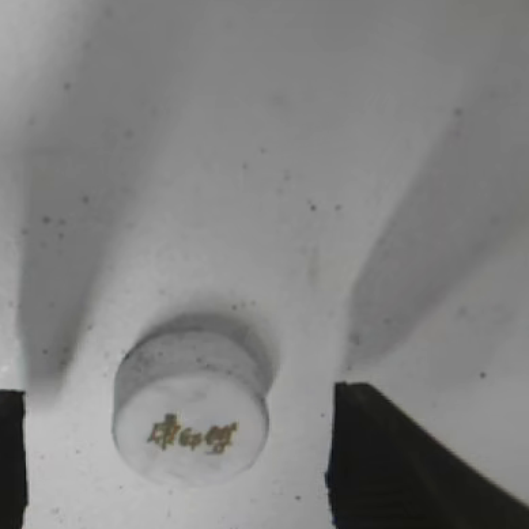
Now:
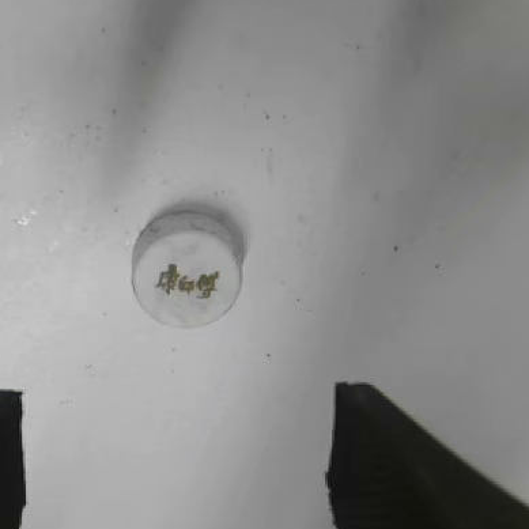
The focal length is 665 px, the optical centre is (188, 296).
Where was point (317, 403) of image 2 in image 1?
out of view
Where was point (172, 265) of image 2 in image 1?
[169, 415]
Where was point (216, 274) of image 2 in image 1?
[234, 425]
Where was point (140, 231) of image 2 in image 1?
[125, 354]
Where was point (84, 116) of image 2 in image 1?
[39, 205]
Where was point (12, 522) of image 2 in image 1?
on the gripper
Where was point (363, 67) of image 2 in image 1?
[460, 135]
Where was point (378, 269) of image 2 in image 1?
[456, 395]
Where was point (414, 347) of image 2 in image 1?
hidden
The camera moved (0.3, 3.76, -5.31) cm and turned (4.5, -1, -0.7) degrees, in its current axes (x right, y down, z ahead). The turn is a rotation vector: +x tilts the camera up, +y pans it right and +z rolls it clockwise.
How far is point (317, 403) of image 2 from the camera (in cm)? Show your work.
Same point in image 1: out of view, so can't triangulate
Depth ≈ 20.3 cm
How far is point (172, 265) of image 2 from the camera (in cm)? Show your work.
Same point in image 1: (169, 415)
Lens distortion: small
Without the rotation = (169, 415) rotated by (-4.5, 1, 0.7) degrees = (179, 470)
Disparity in y = 470 − 265 = 205 px
Pixels from centre = 470 − 296 = 174 px
Depth = (focal length × move down − pixels from centre × move ahead) / disparity = (665 × 3.76 − 174 × (-5.31)) / 205 = (2500.4 − (-923.94)) / 205 = 3424.34 / 205 = 16.7 cm
